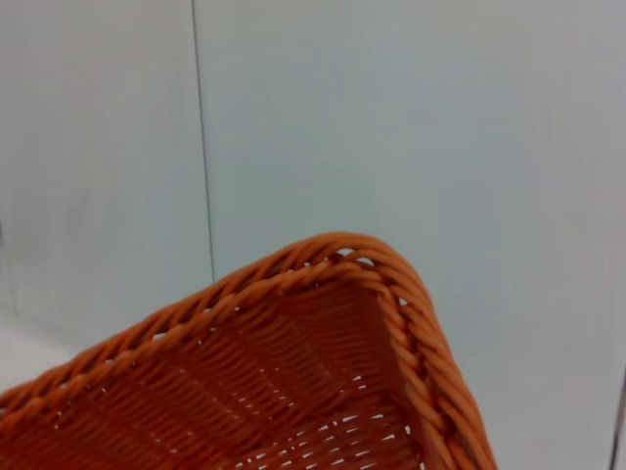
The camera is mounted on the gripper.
far object the point at (174, 58) vs the point at (575, 95)	The point at (174, 58)
farther one between the point at (598, 60) and the point at (285, 99)	The point at (285, 99)
depth at the point at (110, 327)	0.761m
the point at (510, 431) depth from viewpoint	0.479m
